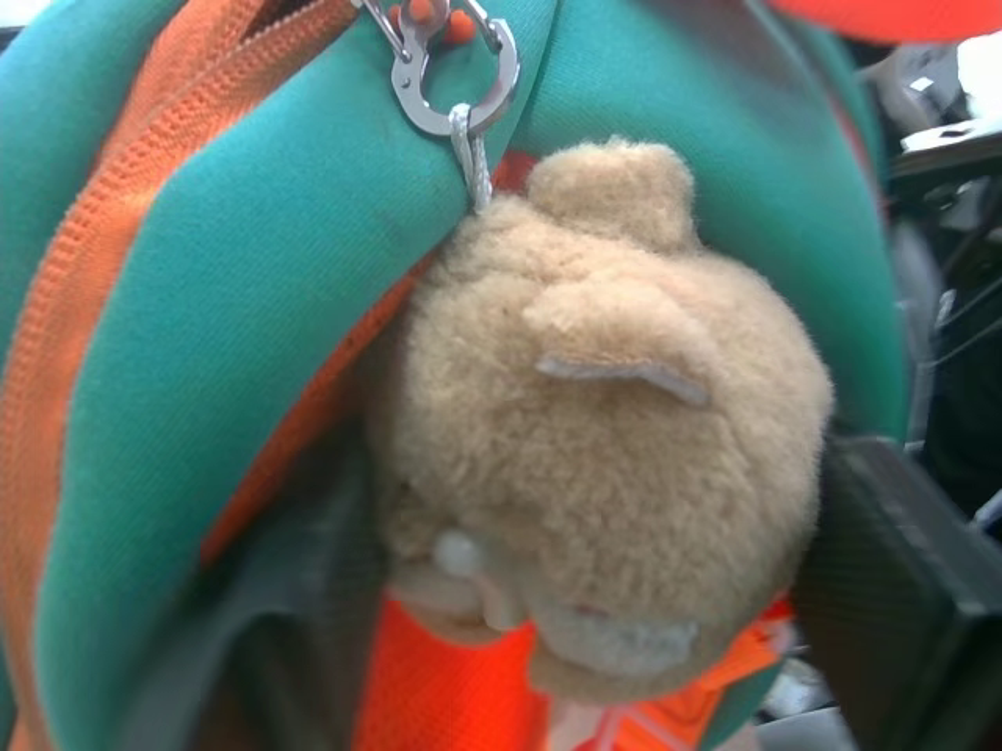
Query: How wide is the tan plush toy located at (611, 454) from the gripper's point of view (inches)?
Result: Probably around 2.5in.
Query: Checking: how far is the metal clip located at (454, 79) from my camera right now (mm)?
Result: It's about 74mm away.
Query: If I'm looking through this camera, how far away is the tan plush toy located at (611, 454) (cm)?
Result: 6.4cm from the camera.
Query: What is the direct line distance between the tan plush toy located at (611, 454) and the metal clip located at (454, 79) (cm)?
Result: Just about 4.8cm.
